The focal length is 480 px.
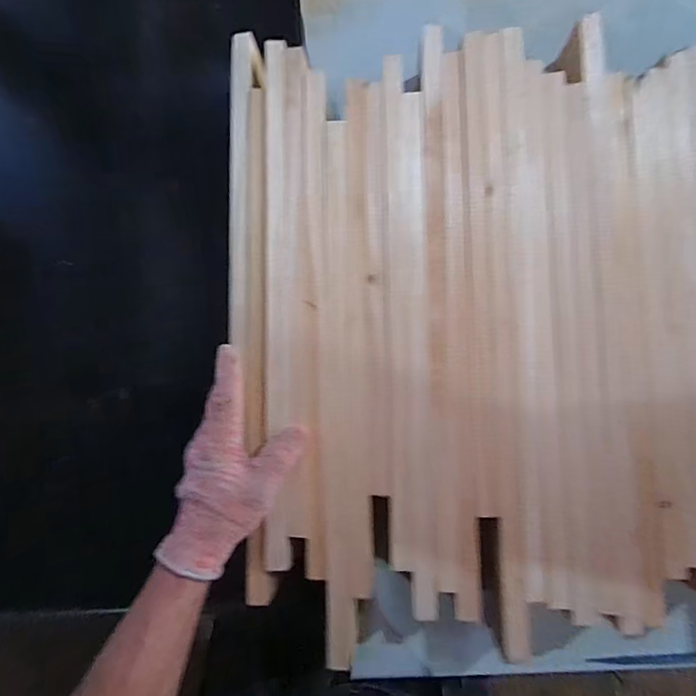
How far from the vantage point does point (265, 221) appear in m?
0.465

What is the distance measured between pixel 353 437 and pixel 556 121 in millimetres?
351

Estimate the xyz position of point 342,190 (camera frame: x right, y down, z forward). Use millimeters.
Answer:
(-6, -150, 460)

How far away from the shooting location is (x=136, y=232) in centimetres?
56.7

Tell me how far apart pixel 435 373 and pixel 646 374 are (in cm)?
17.7

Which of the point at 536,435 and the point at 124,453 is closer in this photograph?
the point at 536,435

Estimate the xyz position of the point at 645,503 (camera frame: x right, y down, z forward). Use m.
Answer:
(0.250, 0.131, 0.406)

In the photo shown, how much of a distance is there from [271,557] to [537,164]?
43.4cm

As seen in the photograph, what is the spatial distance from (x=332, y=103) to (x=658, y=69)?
0.319m

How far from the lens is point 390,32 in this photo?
0.544 metres

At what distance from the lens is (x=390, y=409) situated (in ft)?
1.424

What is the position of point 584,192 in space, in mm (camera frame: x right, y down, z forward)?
(217, -142, 440)

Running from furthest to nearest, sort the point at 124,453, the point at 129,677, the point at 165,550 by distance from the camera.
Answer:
the point at 124,453, the point at 165,550, the point at 129,677

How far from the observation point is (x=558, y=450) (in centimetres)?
41.9

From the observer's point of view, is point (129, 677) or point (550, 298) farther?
point (550, 298)

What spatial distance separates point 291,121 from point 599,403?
0.388m

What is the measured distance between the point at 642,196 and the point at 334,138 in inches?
11.38

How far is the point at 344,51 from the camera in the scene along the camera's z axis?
0.545 m

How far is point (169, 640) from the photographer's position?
1.229ft

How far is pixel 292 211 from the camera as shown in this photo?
46.2 centimetres

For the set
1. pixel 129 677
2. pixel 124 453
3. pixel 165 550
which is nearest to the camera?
pixel 129 677

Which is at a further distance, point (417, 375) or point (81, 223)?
point (81, 223)

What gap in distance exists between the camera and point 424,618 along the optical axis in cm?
41.3
